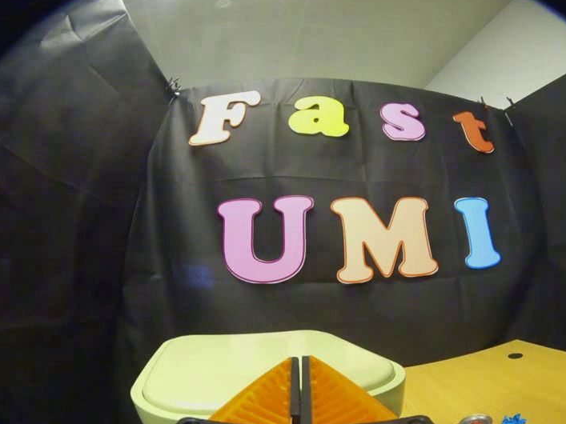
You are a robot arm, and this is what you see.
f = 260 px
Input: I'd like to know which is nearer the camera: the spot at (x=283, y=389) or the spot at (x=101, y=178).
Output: The spot at (x=283, y=389).
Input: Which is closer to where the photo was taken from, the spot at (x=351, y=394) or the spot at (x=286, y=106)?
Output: The spot at (x=351, y=394).
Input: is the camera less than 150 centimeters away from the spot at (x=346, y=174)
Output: Yes.
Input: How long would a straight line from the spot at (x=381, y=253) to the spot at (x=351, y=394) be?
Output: 66.8 centimeters.
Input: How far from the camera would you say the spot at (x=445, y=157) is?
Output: 78.9 centimeters.
